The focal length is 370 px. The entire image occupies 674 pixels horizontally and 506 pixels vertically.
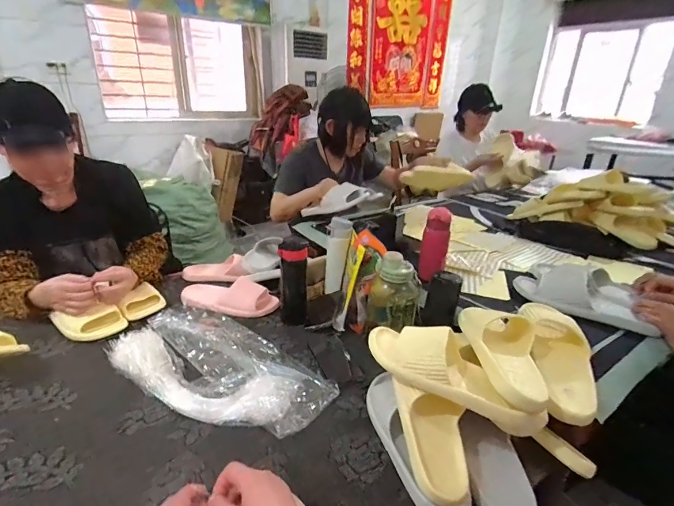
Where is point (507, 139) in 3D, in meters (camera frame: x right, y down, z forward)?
(0.872, -0.578, 1.896)

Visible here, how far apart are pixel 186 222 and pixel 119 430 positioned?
5.458 ft

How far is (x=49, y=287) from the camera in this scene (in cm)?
81.6

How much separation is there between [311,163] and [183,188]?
2.449ft

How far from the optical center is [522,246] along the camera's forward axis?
122.4cm

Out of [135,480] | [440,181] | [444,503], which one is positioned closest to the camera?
[444,503]

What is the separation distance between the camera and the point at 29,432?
1.969 ft

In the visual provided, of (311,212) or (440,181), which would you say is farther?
(440,181)

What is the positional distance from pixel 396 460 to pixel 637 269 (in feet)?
2.941

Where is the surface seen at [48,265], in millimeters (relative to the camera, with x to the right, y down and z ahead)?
(-818, 35, 1054)

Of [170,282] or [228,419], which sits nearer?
[228,419]

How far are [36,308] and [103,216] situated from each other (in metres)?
0.321

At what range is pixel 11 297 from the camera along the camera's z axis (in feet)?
2.871

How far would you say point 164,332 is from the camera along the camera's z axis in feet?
2.734

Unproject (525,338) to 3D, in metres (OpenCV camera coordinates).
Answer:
(0.334, 0.150, 0.658)

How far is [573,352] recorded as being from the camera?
0.649 meters

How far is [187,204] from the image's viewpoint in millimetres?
2112

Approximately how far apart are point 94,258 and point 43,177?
0.277 metres

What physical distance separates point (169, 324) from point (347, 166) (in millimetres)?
1029

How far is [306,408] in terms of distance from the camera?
2.131ft

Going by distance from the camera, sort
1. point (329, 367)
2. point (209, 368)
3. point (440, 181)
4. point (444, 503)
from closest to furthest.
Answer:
point (444, 503), point (209, 368), point (329, 367), point (440, 181)

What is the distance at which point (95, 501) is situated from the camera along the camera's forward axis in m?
0.511

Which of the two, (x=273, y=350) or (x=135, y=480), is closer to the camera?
(x=135, y=480)
